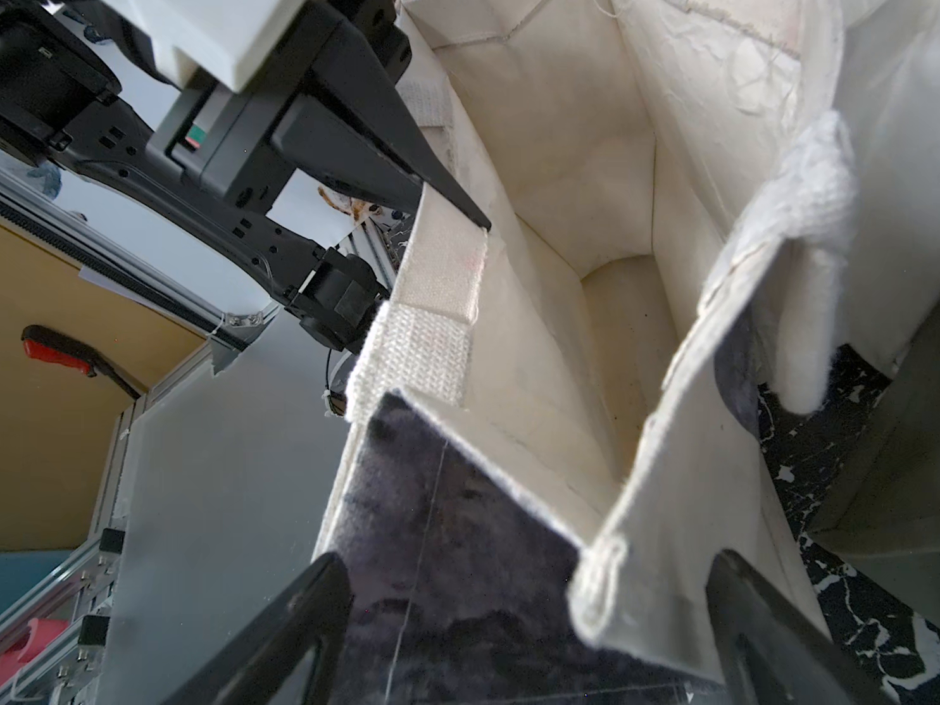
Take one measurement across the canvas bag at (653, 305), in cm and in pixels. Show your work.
Real size: about 12.6 cm
Edges: (393, 290), (834, 317)
Size in the image = sqrt((834 - 393)^2 + (317 - 290)^2) = 442 px
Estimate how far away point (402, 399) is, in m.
0.123
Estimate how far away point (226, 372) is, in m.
0.713
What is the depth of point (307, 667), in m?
0.077
